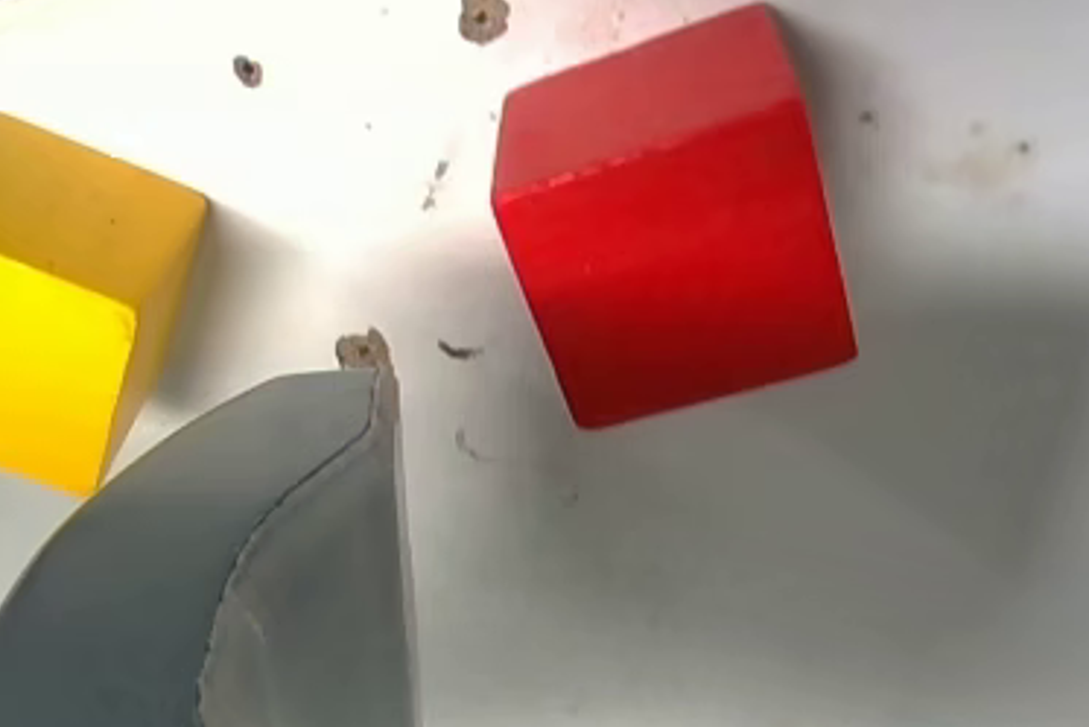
Poking the yellow cube at <30, 267> so it moves toward the image's vertical centre line: left or right side? Left.
If someone looked at this image through the back of the sheet, on which side of the yellow cube at <30, 267> would they see the red cube at <661, 205>, right or left? Left.
